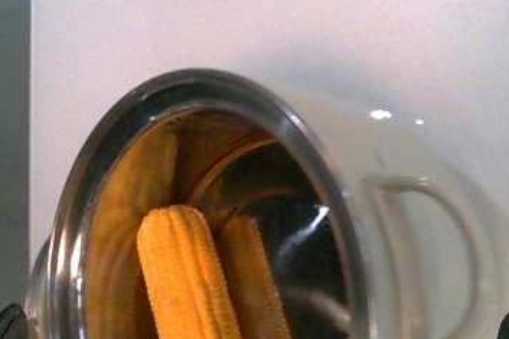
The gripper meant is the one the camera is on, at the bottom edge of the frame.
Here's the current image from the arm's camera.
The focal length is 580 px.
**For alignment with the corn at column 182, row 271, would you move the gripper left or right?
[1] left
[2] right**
[1] left

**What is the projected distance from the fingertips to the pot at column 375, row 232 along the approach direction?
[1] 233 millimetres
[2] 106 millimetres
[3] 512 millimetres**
[2] 106 millimetres

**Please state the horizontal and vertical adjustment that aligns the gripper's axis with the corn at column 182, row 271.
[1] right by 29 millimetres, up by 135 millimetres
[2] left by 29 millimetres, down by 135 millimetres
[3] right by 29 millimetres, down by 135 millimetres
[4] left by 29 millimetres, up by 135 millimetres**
[2] left by 29 millimetres, down by 135 millimetres

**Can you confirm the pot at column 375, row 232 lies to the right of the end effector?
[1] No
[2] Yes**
[2] Yes

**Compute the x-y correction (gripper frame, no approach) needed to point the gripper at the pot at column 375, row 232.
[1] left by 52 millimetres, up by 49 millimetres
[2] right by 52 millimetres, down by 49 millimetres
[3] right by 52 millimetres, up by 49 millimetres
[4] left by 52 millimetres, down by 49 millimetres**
[2] right by 52 millimetres, down by 49 millimetres

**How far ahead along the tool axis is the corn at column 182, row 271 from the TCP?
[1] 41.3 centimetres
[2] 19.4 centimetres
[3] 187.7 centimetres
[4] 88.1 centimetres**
[2] 19.4 centimetres

